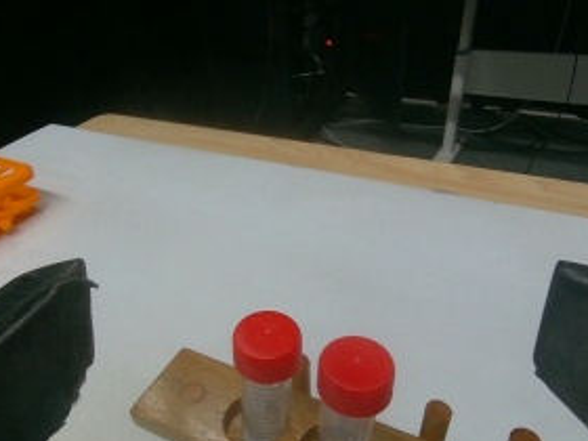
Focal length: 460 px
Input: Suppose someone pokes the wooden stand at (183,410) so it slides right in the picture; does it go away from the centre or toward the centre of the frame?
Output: toward the centre
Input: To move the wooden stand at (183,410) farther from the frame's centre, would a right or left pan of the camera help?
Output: right
